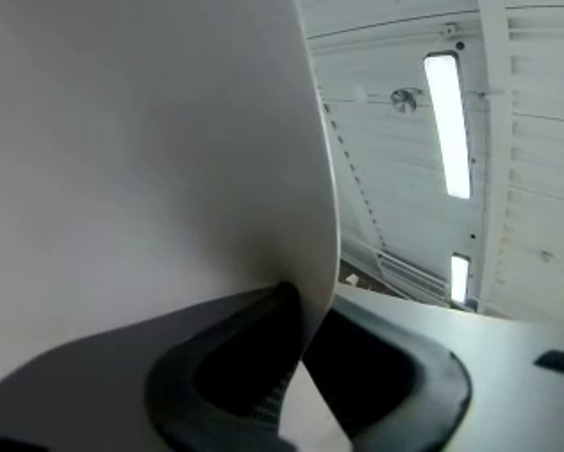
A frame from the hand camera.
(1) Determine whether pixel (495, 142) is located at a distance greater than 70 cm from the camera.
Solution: yes
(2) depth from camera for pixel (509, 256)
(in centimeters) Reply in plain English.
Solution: The z-distance from the camera to pixel (509, 256) is 238.8 cm.
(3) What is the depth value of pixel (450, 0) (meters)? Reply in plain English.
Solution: The range from the camera to pixel (450, 0) is 1.047 m.
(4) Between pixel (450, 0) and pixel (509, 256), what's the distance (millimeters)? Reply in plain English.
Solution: A string stretched from pixel (450, 0) to pixel (509, 256) would measure 2532 mm.
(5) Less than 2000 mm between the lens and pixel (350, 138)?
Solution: no
